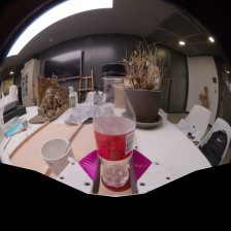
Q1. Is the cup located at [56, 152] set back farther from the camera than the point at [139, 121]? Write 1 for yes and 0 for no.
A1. 0

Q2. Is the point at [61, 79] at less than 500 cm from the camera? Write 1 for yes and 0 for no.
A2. 1

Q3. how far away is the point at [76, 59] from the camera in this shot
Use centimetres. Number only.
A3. 205.4

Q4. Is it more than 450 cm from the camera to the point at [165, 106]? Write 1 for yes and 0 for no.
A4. 0

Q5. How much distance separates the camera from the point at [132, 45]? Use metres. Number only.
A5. 2.074

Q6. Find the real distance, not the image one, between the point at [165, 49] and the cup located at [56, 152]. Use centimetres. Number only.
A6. 371.1

